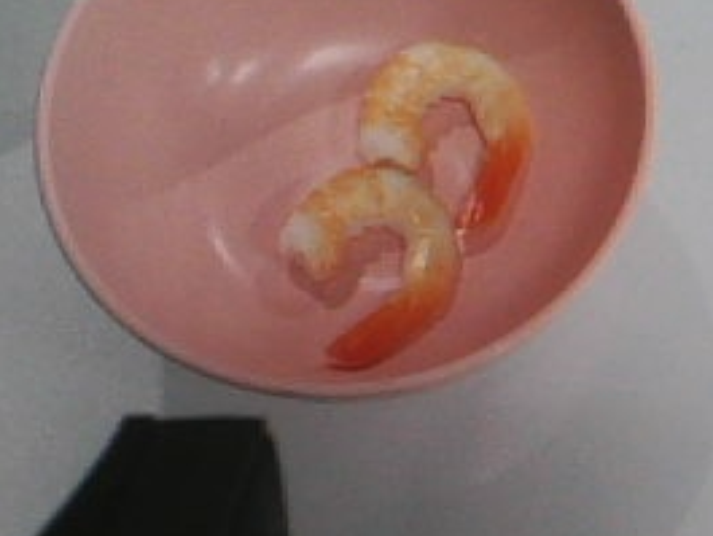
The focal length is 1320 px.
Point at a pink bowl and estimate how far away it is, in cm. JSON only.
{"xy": [219, 49], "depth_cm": 33.0}
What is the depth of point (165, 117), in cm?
32.2
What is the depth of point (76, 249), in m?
0.272
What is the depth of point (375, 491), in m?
0.316
